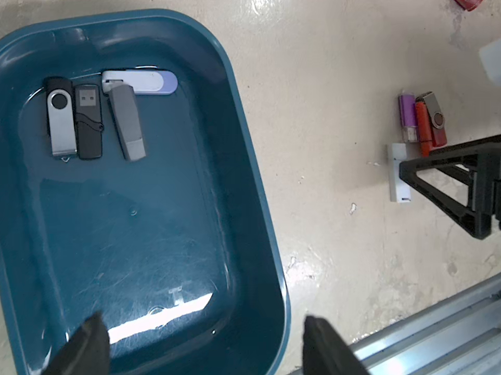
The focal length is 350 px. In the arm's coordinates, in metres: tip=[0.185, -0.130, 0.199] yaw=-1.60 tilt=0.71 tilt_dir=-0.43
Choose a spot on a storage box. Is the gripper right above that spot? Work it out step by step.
Storage box: at (129, 223)
Spot straight below the gripper: (134, 250)
Gap right in the image ≈ -0.004 m
Gap up in the image ≈ 0.019 m
Image right, in the arm's axes = (cos(yaw), sin(yaw)) = (cos(-1.60), sin(-1.60)) = (-0.029, -1.000)
Image up, in the arm's axes = (-sin(yaw), cos(yaw)) = (1.000, -0.029)
Move = gap right × image right + gap up × image up = -0.004 × (-0.029, -1.000) + 0.019 × (1.000, -0.029) = (0.019, 0.003) m
New position = tip + move = (0.185, -0.130) + (0.019, 0.003) = (0.204, -0.127) m
Length of the move = √(0.019² + 0.003²) = 0.019 m
Lined up (within 0.02 m)? 0.019 < 0.02, so yes
